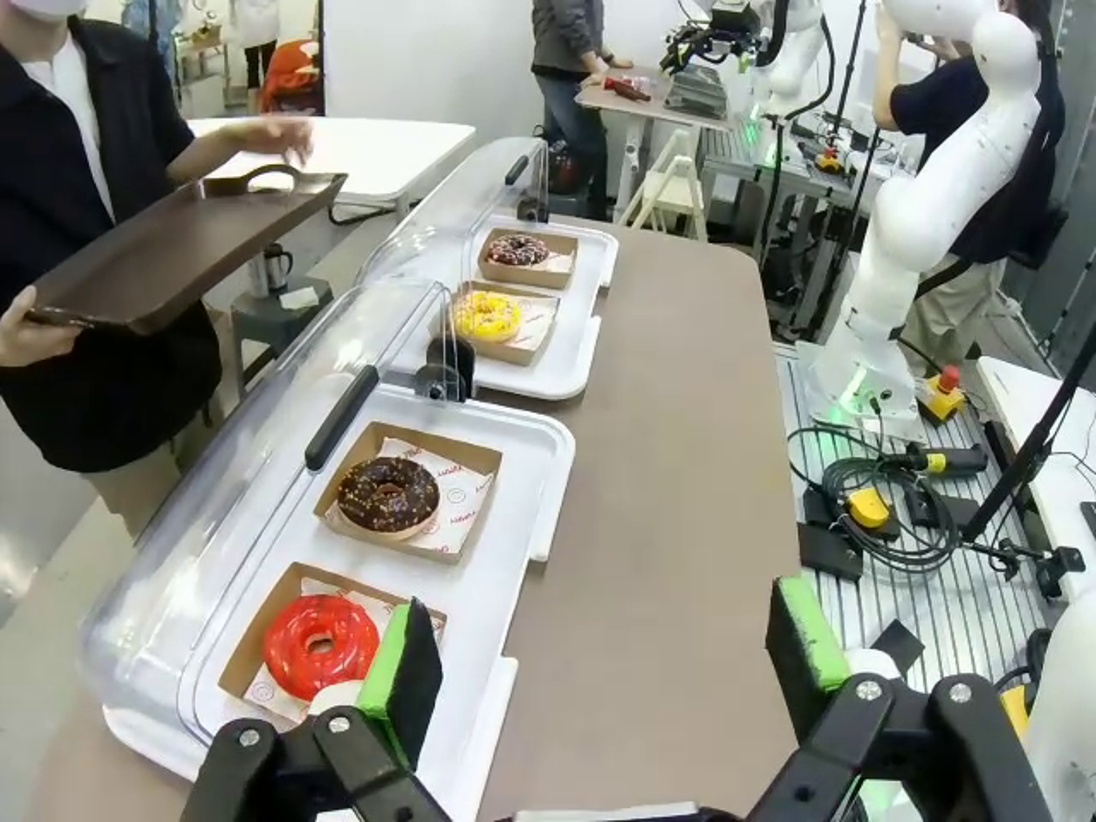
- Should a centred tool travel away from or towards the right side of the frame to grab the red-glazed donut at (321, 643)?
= away from
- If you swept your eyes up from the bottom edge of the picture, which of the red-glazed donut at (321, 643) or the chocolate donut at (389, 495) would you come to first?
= the red-glazed donut
